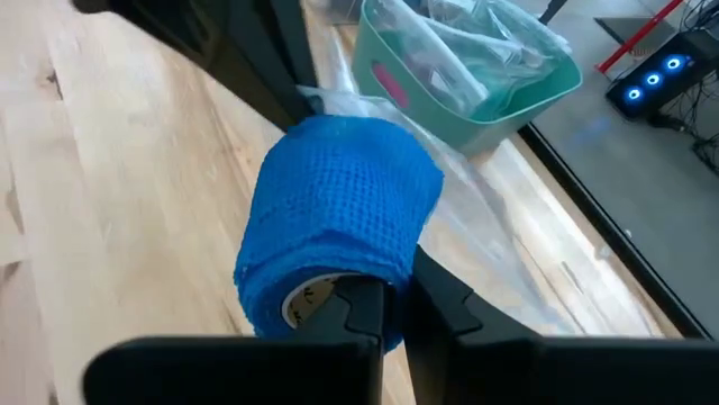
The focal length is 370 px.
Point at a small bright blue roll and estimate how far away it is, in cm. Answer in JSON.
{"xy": [348, 190], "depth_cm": 9.1}
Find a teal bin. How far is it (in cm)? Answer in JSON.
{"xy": [473, 135], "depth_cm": 35.9}
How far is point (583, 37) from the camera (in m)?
2.712
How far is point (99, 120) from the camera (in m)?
0.340
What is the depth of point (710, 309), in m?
1.613
